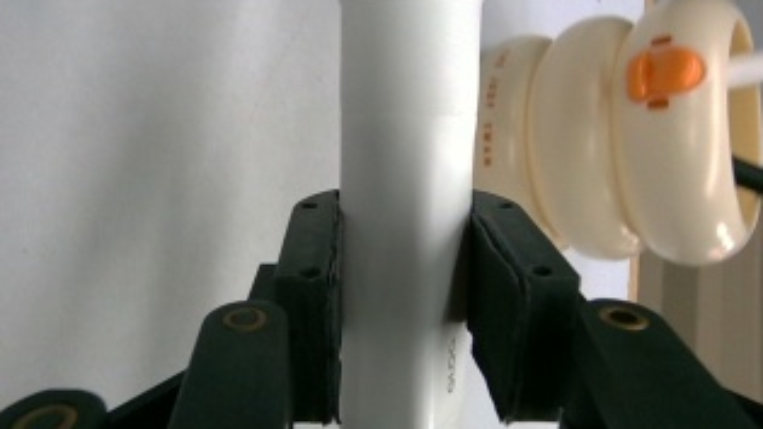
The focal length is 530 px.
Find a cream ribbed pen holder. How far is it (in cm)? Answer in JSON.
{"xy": [630, 141], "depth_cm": 17.6}
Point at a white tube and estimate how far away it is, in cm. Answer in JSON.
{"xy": [408, 129], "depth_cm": 7.5}
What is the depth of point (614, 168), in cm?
18.5
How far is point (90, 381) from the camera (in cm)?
12.1
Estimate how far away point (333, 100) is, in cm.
17.9
